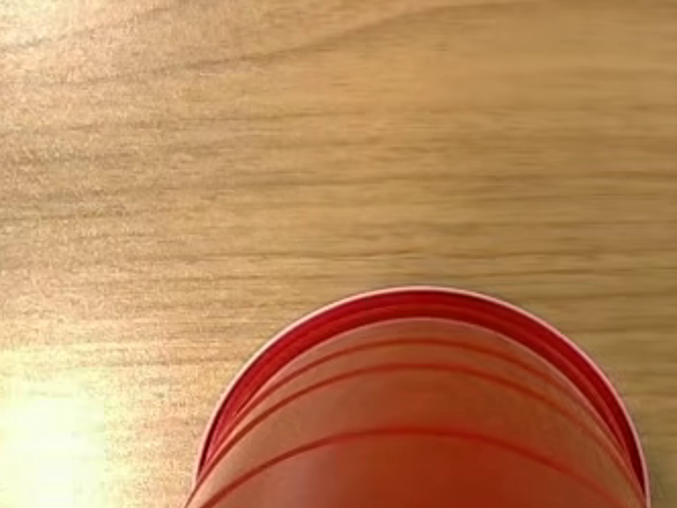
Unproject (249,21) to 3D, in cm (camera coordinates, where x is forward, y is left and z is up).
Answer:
(16.6, 1.7, 4.6)

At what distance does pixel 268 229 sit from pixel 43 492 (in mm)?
76

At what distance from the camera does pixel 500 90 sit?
0.528 feet

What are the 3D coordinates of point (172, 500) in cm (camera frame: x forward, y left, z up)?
(17.1, 3.6, -5.4)

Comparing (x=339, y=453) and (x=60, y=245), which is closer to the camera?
(x=339, y=453)

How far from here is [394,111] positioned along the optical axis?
6.43 inches

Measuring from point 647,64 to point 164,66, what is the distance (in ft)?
0.32

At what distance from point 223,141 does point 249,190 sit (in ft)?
0.04

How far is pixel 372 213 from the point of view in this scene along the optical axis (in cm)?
16.5

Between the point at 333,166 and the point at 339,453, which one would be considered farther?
the point at 333,166

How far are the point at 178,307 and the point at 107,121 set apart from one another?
4.0cm

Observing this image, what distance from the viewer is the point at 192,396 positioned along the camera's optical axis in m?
0.17

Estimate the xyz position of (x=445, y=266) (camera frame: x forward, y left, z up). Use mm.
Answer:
(163, -22, -3)

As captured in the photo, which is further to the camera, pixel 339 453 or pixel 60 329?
pixel 60 329

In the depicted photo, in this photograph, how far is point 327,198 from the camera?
16.6 cm

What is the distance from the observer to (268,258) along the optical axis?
16.7 centimetres

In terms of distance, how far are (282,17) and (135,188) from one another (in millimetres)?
46

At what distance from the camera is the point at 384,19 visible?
163mm

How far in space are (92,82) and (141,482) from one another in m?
0.08

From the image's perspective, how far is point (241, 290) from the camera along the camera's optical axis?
16.8cm

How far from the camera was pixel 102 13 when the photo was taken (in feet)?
0.56
